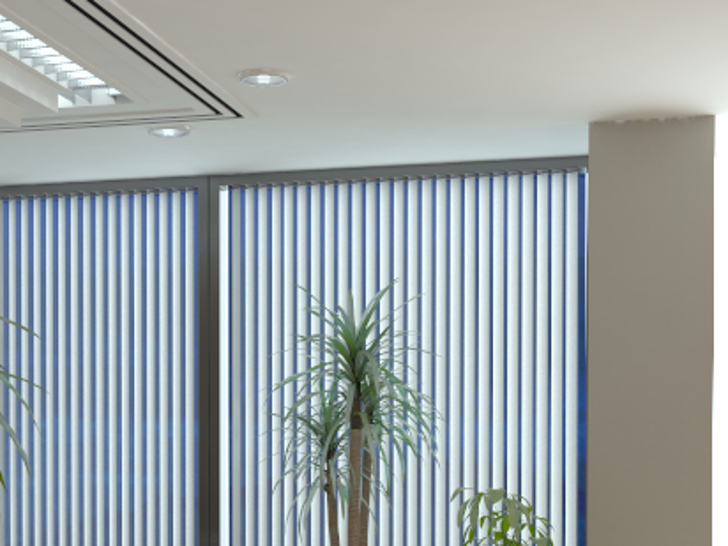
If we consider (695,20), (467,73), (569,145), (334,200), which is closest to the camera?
(695,20)

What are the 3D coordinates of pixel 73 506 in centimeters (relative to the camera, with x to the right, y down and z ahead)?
(-177, 141, 932)

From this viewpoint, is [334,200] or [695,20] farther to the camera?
[334,200]

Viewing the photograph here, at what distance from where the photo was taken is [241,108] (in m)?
7.52

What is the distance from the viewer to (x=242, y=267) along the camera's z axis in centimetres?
931

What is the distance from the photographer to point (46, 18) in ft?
19.9

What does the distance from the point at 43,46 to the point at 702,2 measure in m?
2.60

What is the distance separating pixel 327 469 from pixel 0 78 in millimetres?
2797

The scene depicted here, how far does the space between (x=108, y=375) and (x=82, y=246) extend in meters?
0.81

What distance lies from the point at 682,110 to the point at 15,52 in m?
3.19

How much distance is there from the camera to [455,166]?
8959mm

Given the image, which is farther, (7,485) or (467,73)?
(7,485)

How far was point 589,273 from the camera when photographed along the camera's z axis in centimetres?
789

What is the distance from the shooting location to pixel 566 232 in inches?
352

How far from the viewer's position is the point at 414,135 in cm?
823

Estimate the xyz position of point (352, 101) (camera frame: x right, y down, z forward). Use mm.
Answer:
(-59, -787, 7478)

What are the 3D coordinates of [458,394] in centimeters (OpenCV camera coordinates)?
(54, 69, 889)

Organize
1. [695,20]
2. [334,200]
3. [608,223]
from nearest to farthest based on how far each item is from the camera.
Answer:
[695,20], [608,223], [334,200]

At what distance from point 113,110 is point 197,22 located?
1.55 meters

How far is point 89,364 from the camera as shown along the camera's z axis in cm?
938

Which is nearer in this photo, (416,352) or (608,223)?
(608,223)

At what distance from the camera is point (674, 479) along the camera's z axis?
768 centimetres

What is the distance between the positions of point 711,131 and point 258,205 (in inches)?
108
